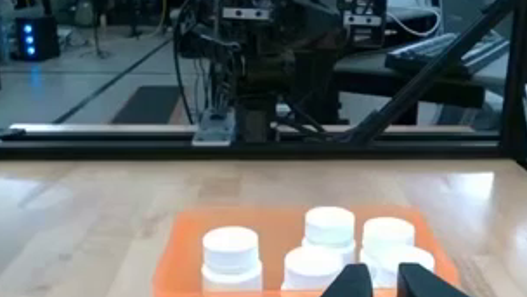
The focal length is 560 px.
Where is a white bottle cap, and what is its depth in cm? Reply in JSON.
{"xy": [331, 221], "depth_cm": 39.3}
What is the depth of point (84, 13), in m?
4.176
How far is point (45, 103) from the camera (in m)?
3.211
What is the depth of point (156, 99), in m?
3.315
